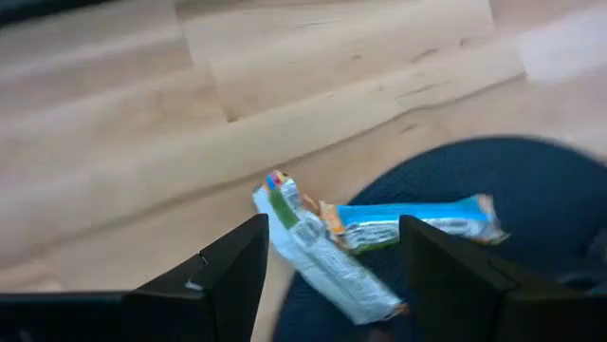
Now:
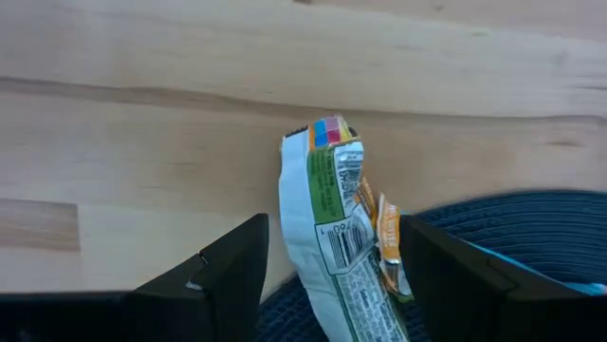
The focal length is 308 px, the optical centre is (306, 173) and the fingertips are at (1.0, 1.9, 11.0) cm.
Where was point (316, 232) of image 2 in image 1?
[289, 234]
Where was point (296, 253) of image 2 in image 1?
[285, 251]
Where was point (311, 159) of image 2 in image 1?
[270, 198]
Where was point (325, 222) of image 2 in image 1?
[291, 227]
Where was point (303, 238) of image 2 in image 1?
[285, 241]
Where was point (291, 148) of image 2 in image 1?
[259, 198]
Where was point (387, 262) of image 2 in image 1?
[336, 235]
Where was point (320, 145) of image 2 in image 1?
[272, 189]
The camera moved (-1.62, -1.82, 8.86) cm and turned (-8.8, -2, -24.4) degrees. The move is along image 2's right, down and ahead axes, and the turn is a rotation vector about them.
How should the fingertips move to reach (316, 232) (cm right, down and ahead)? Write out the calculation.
Match in image 1: (289, 234)
Lens distortion: small
Corrected for the turn = (289, 234) rotated by (8.8, 2, 24.4) degrees = (286, 177)
Parallax in y = 177 - 232 = -55 px
Pixels from centre = 177 - 173 = 4 px
Depth = (focal length * move down - pixels from centre * move ahead) / parallax = (308 * (-1.82) - 4 * 8.86) / (-55) = (-560.56 - 35.44) / (-55) = -596 / (-55) = 10.8 cm
Right of the camera = (x - centre x) * depth / focal length = (316 - 306) * 10.8 / 308 = 0.4 cm
Down from the camera = (y - centre y) * depth / focal length = (232 - 173) * 10.8 / 308 = 2.1 cm
From the fingertips = (right, down, depth) - fingertips = (0.4, 2.1, 10.8) - (1.0, 1.9, 11.0) = (-0.6, 0.2, -0.2) cm
Is that point where the fingertips would close? yes
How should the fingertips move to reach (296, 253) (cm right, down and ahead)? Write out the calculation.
Match in image 1: (285, 251)
Lens distortion: small
Corrected for the turn = (285, 251) rotated by (8.8, 2, 24.4) degrees = (276, 191)
Parallax in y = 191 - 253 = -62 px
Pixels from centre = 191 - 173 = 18 px
Depth = (focal length * move down - pixels from centre * move ahead) / parallax = (308 * (-1.82) - 18 * 8.86) / (-62) = (-560.56 - 159.48) / (-62) = -720.04 / (-62) = 11.6 cm
Right of the camera = (x - centre x) * depth / focal length = (296 - 306) * 11.6 / 308 = -0.4 cm
Down from the camera = (y - centre y) * depth / focal length = (253 - 173) * 11.6 / 308 = 3.0 cm
From the fingertips = (right, down, depth) - fingertips = (-0.4, 3.0, 11.6) - (1.0, 1.9, 11.0) = (-1.4, 1.1, 0.6) cm
Is that point where the fingertips would close? maybe
